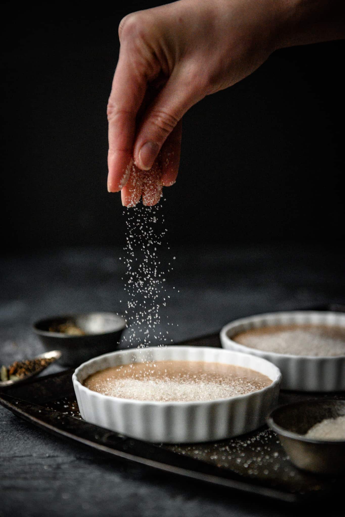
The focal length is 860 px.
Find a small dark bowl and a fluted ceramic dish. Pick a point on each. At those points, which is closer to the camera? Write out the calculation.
Small dark bowl: at (85, 343), depth ≈ 68.1 cm
Fluted ceramic dish: at (178, 412), depth ≈ 50.0 cm
Compare the depths: 50.0 < 68.1
Closer to the camera: fluted ceramic dish
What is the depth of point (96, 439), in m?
0.482
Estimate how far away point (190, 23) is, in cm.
52.3
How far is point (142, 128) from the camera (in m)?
0.532
